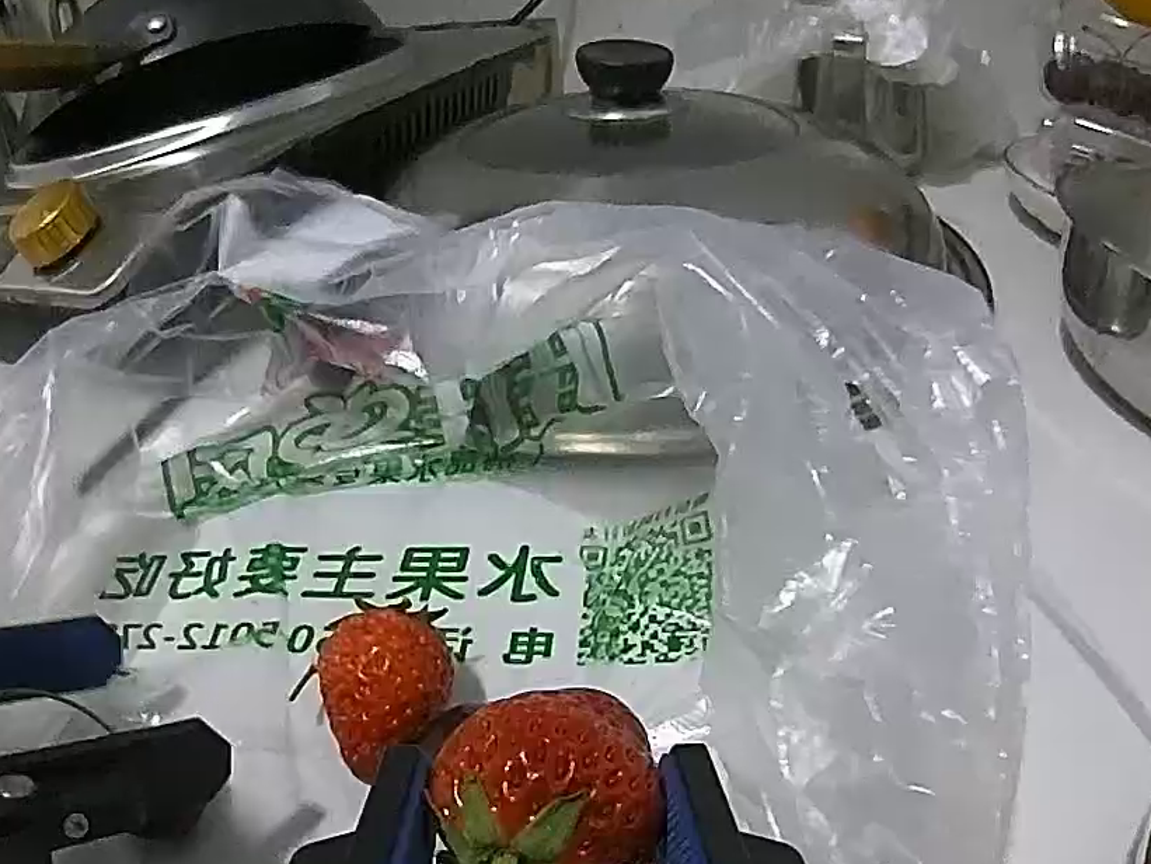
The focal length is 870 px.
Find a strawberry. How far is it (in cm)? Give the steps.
Location: (387, 672)
Edge pixels: (329, 725), (432, 628)
Apparent size = √((432 − 329)² + (725 − 628)²) = 141 px
Real size ≈ 3.2 cm
Distance from the camera = focal length × real size ÷ apparent size = 870 × 3.2 ÷ 141 = 19.7 cm
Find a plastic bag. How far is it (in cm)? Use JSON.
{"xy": [372, 368], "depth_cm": 26.6}
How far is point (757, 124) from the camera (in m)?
0.338
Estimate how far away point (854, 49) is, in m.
0.382
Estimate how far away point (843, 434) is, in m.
0.130
